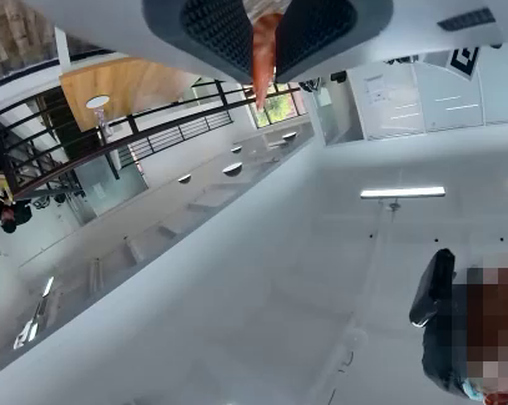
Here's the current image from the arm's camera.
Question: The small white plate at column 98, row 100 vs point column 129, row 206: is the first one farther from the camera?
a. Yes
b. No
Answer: b

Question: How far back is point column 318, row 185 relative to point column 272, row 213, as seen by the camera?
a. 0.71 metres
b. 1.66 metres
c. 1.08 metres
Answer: c

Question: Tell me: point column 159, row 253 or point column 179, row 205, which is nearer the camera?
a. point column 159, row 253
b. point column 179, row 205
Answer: a

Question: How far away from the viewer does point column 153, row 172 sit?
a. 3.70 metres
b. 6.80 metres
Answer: b

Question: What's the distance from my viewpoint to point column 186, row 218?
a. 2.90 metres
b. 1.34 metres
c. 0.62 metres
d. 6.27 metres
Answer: d

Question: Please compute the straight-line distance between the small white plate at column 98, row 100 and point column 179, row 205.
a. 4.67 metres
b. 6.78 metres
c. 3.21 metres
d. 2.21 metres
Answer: b

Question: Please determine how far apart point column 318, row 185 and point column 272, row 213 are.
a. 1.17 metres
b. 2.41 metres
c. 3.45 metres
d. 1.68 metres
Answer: d

